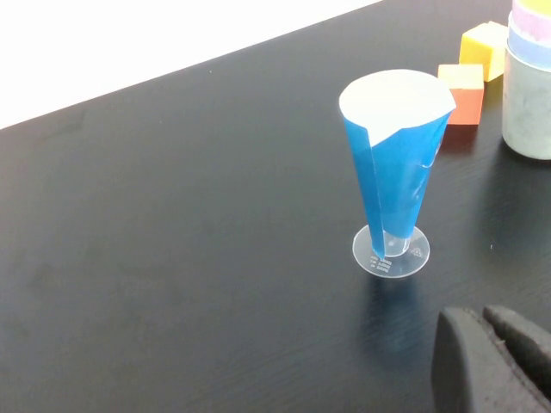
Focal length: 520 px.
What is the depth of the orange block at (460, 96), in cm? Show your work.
True size: about 5.4 cm
Edges: (460, 64), (460, 124)
Size in pixels = 124 - 64 = 60 px
Depth = focal length * true size / size in pixels = 520 * 5.4 / 60 = 46.8 cm
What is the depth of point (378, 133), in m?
0.27
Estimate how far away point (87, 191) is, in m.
0.49
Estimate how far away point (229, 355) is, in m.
0.34
